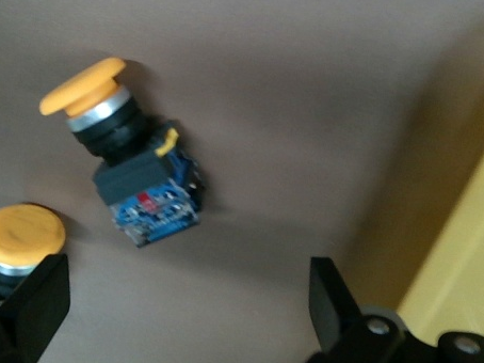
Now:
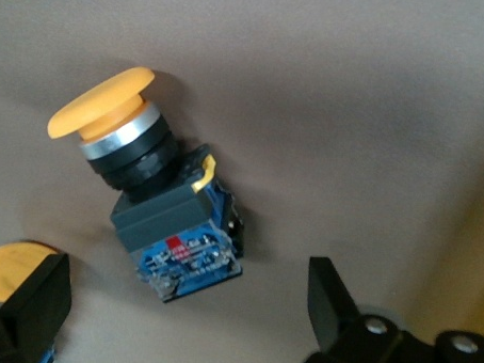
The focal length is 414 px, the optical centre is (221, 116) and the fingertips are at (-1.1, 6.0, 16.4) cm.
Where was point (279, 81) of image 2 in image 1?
[235, 67]
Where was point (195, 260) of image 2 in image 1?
[160, 212]
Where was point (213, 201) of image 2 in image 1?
[176, 165]
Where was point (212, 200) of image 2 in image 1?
[175, 164]
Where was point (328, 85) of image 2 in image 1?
[274, 70]
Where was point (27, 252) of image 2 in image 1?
[28, 211]
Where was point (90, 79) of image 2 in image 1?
[74, 67]
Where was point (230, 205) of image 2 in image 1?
[193, 170]
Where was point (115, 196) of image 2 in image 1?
[96, 161]
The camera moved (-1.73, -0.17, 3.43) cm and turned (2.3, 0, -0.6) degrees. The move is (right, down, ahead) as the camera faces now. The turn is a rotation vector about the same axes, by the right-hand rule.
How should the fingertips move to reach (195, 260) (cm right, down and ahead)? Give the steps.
Same point in image 1: (160, 212)
Lens distortion: small
Corrected for the turn = (160, 212) rotated by (-2.3, 0, 0.6) degrees = (158, 229)
Disparity in x = 158 - 195 = -37 px
Pixels from centre = 158 - 221 = -63 px
Depth = (focal length · move right - pixels from centre · move ahead) / disparity = (414 · (-1.73) - (-63) · 3.43) / (-37) = (-716.22 - (-216.09)) / (-37) = -500.13 / (-37) = 13.5 cm
Right of the camera = (x - centre x) · depth / focal length = (195 - 221) · 13.5 / 414 = -0.8 cm
Down from the camera = (y - centre y) · depth / focal length = (260 - 116) · 13.5 / 414 = 4.7 cm
Offset = (right, down, depth) - fingertips = (-0.8, 4.7, 13.5) - (-1.1, 6.0, 16.4) = (0.3, -1.3, -2.9) cm
Between the fingers? maybe
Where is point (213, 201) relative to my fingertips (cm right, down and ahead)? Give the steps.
Same point in image 1: (176, 165)
Lens distortion: small
Corrected for the turn = (176, 165) rotated by (-2.3, 0, 0.6) degrees = (175, 181)
Disparity in x = 175 - 213 = -38 px
Pixels from centre = 175 - 221 = -46 px
Depth = (focal length · move right - pixels from centre · move ahead) / disparity = (414 · (-1.73) - (-46) · 3.43) / (-38) = (-716.22 - (-157.78)) / (-38) = -558.44 / (-38) = 14.7 cm
Right of the camera = (x - centre x) · depth / focal length = (213 - 221) · 14.7 / 414 = -0.3 cm
Down from the camera = (y - centre y) · depth / focal length = (201 - 116) · 14.7 / 414 = 3.0 cm
Offset = (right, down, depth) - fingertips = (-0.3, 3.0, 14.7) - (-1.1, 6.0, 16.4) = (0.8, -3.0, -1.7) cm
Between the fingers? no
